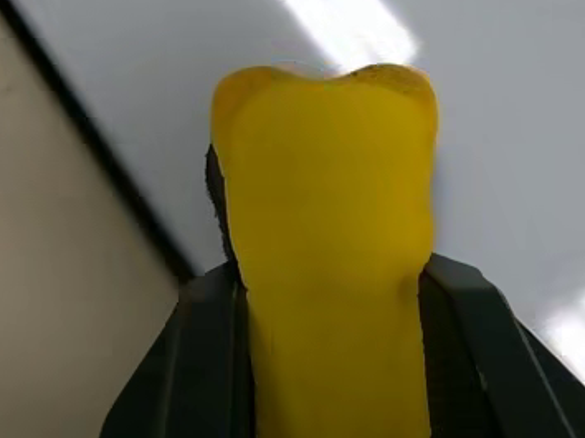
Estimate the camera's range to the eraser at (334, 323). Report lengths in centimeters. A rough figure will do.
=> I'd say 9 cm.
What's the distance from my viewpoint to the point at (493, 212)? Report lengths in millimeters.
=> Depth: 115 mm.
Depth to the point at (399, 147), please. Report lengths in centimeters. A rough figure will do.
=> I'd estimate 9 cm.
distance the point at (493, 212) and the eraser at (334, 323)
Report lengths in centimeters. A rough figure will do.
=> Roughly 4 cm.
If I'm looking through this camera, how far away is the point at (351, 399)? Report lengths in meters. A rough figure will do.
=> It's 0.09 m away.
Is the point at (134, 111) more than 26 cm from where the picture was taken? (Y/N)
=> N.
